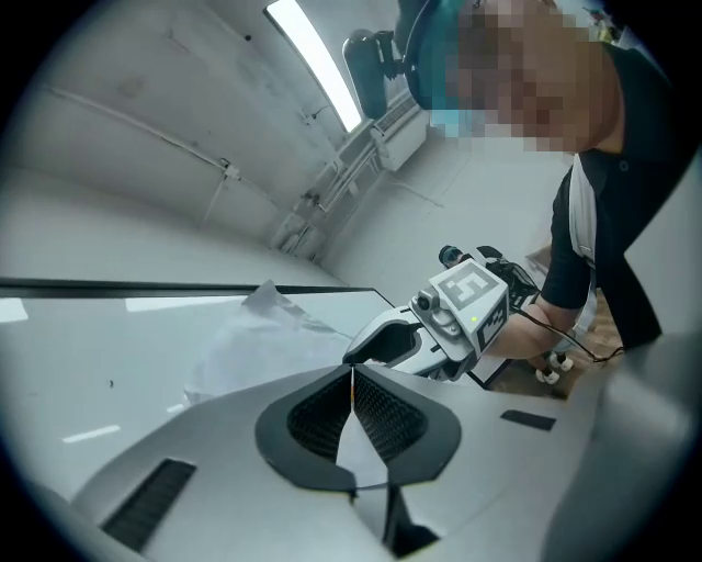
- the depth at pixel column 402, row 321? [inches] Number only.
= 8.1
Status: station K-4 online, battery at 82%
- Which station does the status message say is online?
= K-4
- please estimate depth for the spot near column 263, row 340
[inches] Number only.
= 6.4
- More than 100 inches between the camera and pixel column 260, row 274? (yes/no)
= no
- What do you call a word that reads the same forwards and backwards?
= A palindrome
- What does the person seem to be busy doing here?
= Handling a thin white sheet with grippers
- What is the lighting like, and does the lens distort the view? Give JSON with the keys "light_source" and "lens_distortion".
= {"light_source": "bright ceiling strip light", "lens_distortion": true}
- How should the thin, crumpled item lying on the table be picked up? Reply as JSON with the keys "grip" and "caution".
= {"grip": "pinch a raised edge or corner gently", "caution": "lift slowly to avoid tearing or creasing it"}
